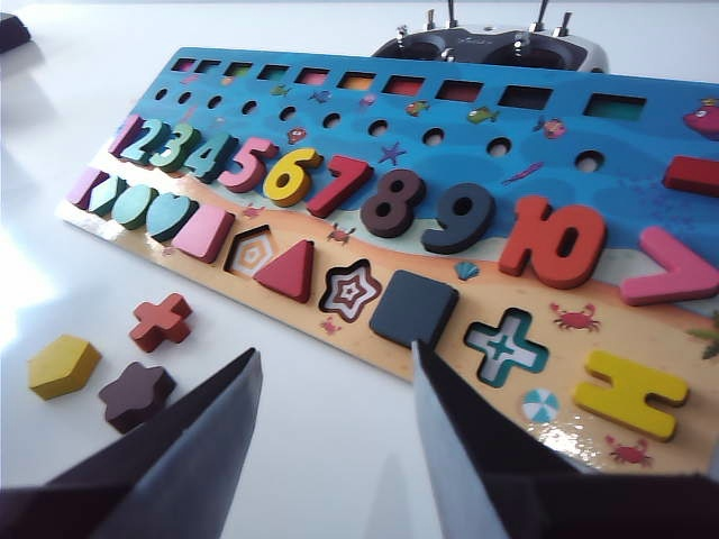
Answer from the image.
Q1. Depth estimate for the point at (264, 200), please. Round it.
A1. 31 centimetres

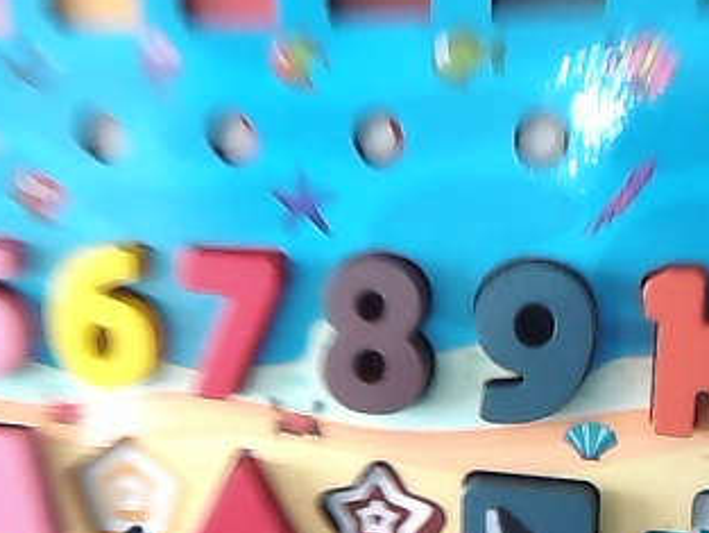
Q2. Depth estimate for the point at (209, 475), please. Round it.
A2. 27 centimetres

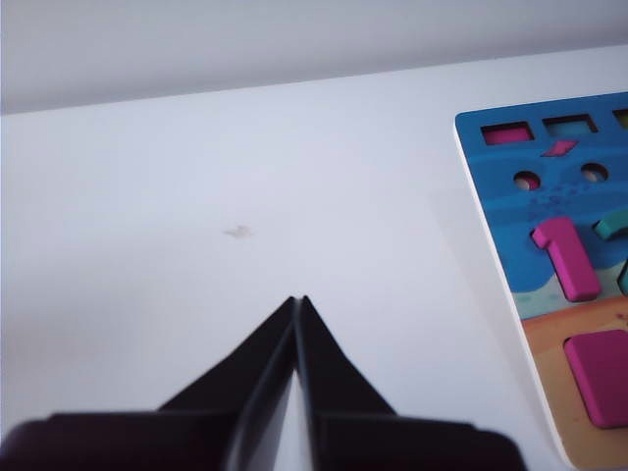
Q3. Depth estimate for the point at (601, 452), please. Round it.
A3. 16 centimetres

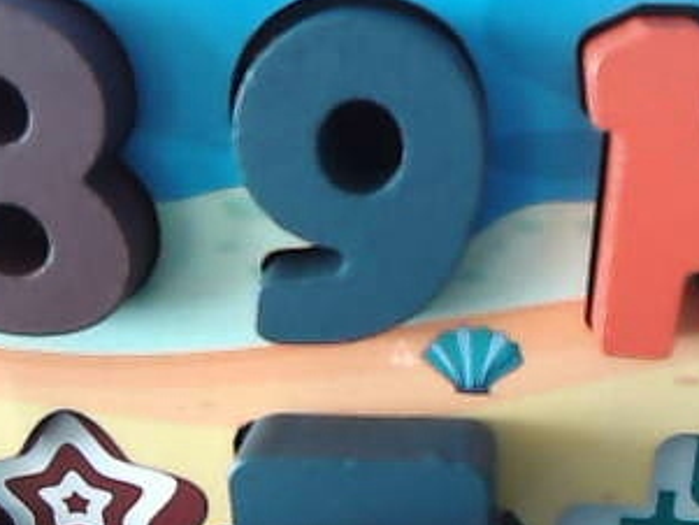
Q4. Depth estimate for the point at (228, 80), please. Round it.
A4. 12 centimetres

